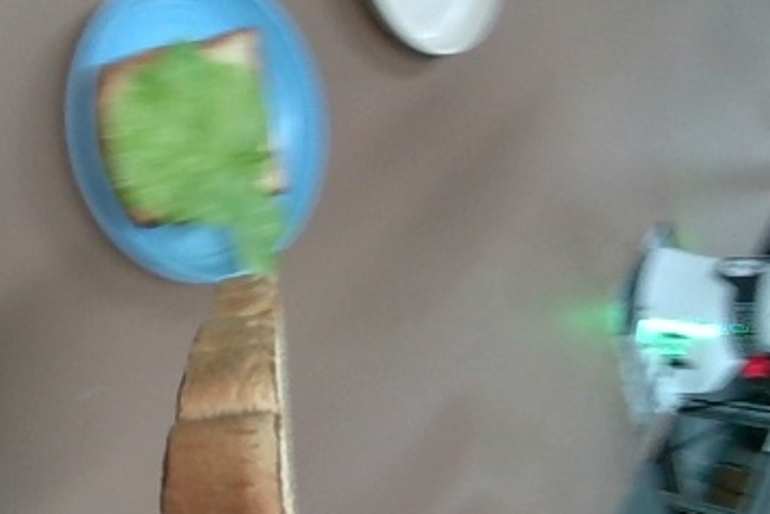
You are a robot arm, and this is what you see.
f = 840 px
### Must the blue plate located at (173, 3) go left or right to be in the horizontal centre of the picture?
Right

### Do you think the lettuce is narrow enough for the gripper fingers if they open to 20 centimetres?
Yes

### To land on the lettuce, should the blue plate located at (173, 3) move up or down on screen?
Down

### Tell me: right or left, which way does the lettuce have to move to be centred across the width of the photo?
Right

